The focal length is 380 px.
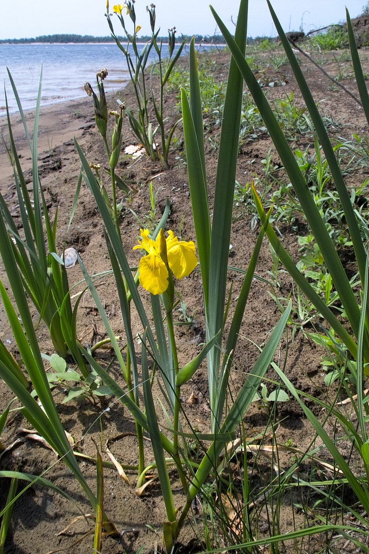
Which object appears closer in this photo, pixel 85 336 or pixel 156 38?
pixel 85 336

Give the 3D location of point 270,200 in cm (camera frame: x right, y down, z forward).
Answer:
(40, -36, 177)

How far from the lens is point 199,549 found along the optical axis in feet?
2.65

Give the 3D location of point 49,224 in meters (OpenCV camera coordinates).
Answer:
(-0.41, -0.16, 1.14)

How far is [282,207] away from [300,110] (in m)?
1.13

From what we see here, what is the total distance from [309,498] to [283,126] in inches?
81.3

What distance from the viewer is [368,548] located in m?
0.65

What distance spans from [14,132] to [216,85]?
11.9 feet

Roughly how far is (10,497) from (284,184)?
1670 mm

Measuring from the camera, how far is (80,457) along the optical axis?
103cm

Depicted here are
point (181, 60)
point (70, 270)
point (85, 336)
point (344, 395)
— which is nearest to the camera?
point (344, 395)

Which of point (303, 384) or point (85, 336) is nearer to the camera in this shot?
point (303, 384)

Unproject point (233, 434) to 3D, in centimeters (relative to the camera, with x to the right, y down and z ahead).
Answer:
(9, 29, 71)

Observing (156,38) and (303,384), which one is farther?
(156,38)

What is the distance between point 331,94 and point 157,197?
195 cm

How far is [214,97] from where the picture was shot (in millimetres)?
3201

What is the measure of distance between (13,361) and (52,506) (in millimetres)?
370

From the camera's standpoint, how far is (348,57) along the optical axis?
4.94m

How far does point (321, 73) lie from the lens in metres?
4.10

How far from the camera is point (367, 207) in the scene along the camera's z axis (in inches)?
63.0

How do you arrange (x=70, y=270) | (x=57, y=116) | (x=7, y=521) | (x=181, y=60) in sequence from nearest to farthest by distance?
(x=7, y=521) → (x=70, y=270) → (x=57, y=116) → (x=181, y=60)

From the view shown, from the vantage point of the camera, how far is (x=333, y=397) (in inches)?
41.6

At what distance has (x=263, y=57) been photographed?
21.1 feet
